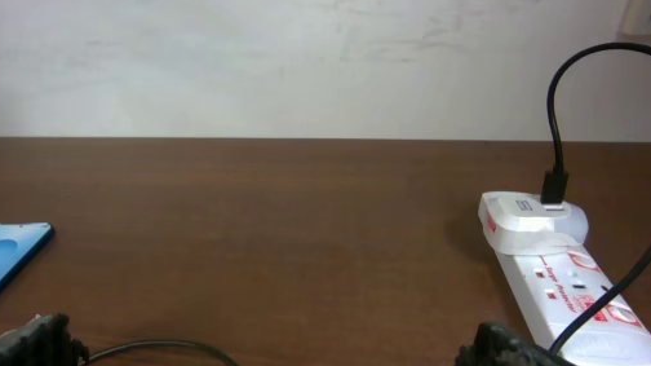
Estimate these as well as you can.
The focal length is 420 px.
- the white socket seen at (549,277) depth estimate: 30.9cm.
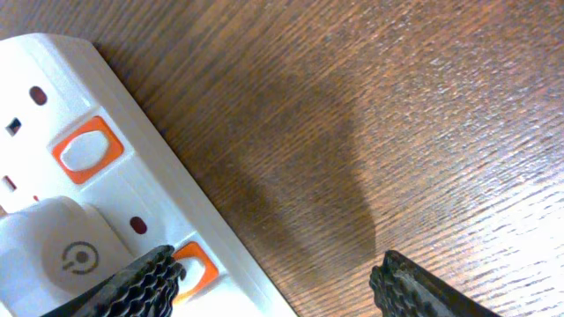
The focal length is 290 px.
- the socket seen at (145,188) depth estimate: 9.8cm.
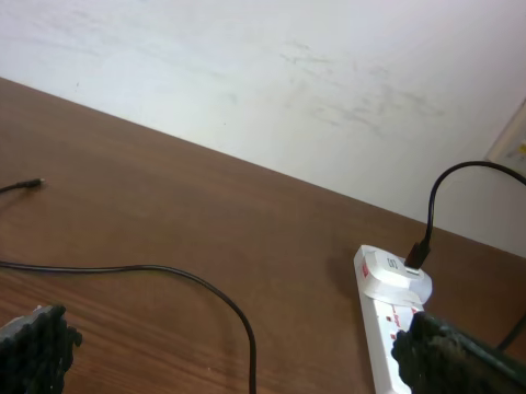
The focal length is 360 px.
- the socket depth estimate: 34.6cm.
